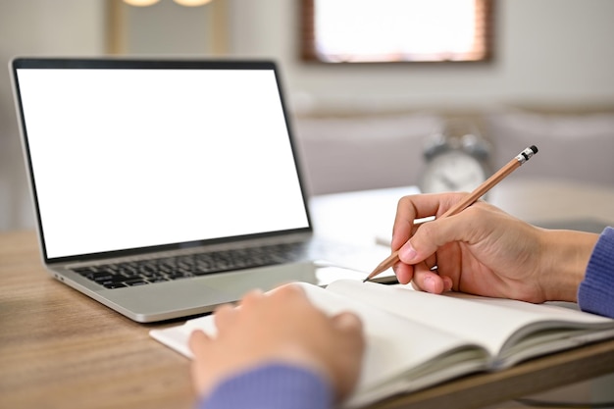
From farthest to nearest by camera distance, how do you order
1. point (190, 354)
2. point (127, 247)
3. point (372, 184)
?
point (372, 184) → point (127, 247) → point (190, 354)

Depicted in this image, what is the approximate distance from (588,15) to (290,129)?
312cm

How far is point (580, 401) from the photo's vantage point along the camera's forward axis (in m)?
1.22

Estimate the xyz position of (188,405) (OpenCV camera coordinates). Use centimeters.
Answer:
(-8, 14, 56)

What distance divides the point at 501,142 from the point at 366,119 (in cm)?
59

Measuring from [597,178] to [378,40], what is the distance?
1.04 meters

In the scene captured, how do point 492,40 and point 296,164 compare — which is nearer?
point 296,164

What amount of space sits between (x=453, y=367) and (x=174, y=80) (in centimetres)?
70

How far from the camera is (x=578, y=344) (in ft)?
2.28

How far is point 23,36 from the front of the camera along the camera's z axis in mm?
2750

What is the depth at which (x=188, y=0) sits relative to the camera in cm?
291

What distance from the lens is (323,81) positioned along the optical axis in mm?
3277

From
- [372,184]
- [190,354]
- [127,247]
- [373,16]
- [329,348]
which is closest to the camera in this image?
[329,348]

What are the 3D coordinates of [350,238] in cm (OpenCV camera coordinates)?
(7, 5, 125)

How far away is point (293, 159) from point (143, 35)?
181 cm

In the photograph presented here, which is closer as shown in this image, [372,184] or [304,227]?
[304,227]

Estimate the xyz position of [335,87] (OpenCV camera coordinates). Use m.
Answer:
(0.12, -0.48, 3.32)

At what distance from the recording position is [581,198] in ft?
5.74

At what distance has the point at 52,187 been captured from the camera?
1016 mm

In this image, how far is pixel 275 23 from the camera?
3154 millimetres

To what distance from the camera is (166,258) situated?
1042 millimetres

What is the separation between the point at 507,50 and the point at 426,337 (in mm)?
3275

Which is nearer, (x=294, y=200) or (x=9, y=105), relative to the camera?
(x=294, y=200)
